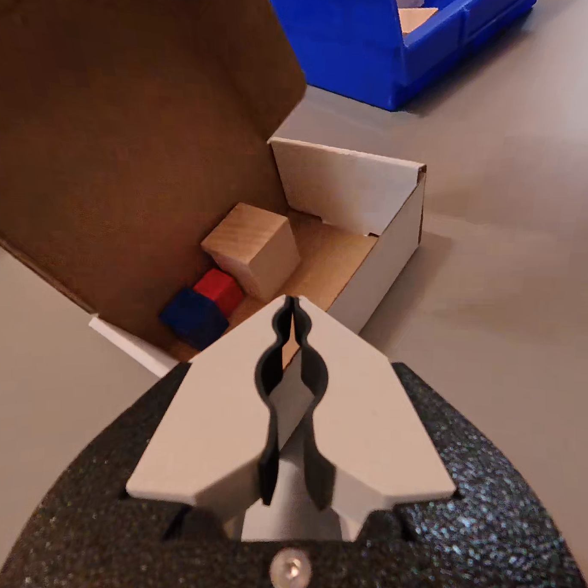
(1) distance from camera to the spot at (183,497) (meters)? Round it. Tell me briefly.
Solution: The camera is 0.06 meters from the spot at (183,497).
(2) distance from camera to the grey tabletop at (549,280) (meters)? Round it. Tell me briefly.
Solution: The camera is 0.18 meters from the grey tabletop at (549,280).
(3) distance from camera to the blue bin at (394,15) (meters)? Round it. Tell me briefly.
Solution: The camera is 0.25 meters from the blue bin at (394,15).
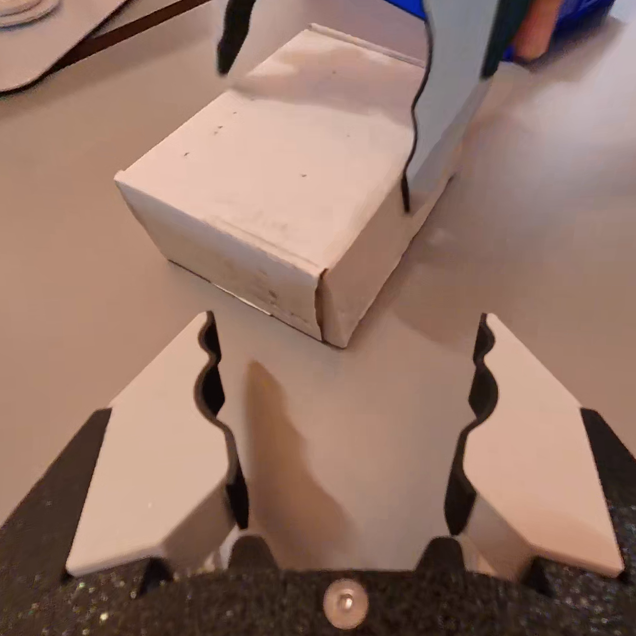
(4) distance from camera to the white mailer box at (285,185) (meters)? Round it. Tell me briefly.
Solution: The camera is 0.17 meters from the white mailer box at (285,185).
(5) distance from camera to the spot at (211,234) (meters)? Round it. Tell me briefly.
Solution: The camera is 0.16 meters from the spot at (211,234).
(6) distance from camera to the spot at (395,503) (meters)? Round it. Tell me briefly.
Solution: The camera is 0.14 meters from the spot at (395,503).
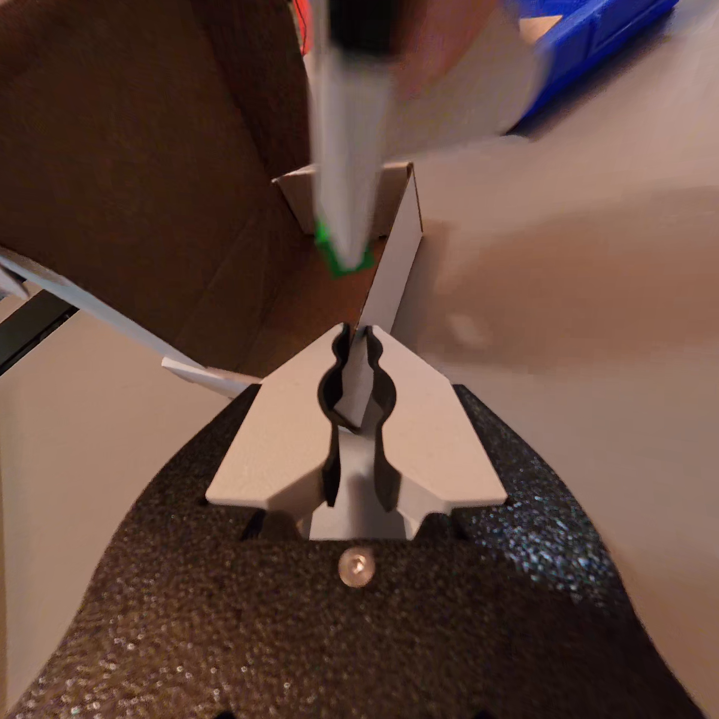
(7) distance from camera to the open mailer box at (155,194) (meters)? Round it. Tell me briefly.
Solution: The camera is 0.15 meters from the open mailer box at (155,194).
(8) distance from camera to the blue bin at (583,50) (meters)? Round it. Tell me briefly.
Solution: The camera is 0.21 meters from the blue bin at (583,50).
(9) distance from camera to the spot at (24,251) (meters)? Round it. Tell me briefly.
Solution: The camera is 0.11 meters from the spot at (24,251).
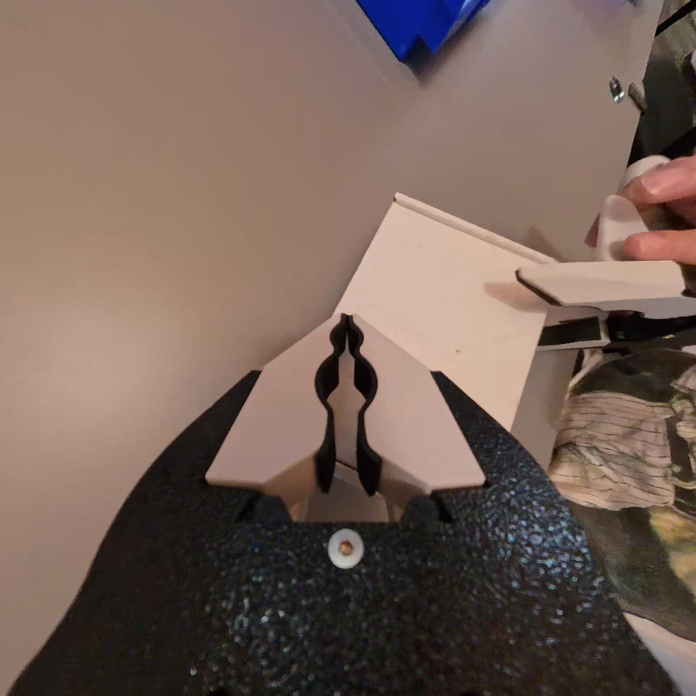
(10) distance from camera to the spot at (392,227) (meters)? Round it. Tell me briefly.
Solution: The camera is 0.17 meters from the spot at (392,227).
(11) distance from camera to the beige tabletop at (169,188) (meters)? Round it. Tell me briefly.
Solution: The camera is 0.17 meters from the beige tabletop at (169,188).
(12) distance from camera to the spot at (538,505) (meters)? Round it. Tell me briefly.
Solution: The camera is 0.06 meters from the spot at (538,505).
